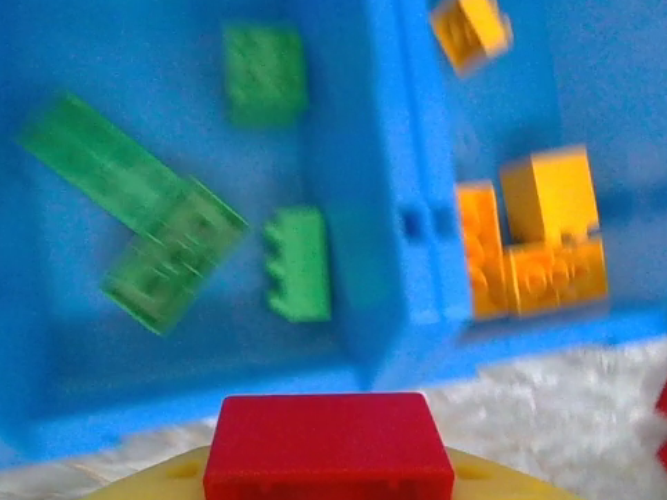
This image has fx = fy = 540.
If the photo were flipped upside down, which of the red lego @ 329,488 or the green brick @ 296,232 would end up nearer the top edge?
The red lego.
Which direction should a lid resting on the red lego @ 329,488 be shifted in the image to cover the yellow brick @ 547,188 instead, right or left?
Right.
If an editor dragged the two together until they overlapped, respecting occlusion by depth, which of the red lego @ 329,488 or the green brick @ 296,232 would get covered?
The green brick.
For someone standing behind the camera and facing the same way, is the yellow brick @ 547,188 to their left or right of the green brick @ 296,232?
Right.
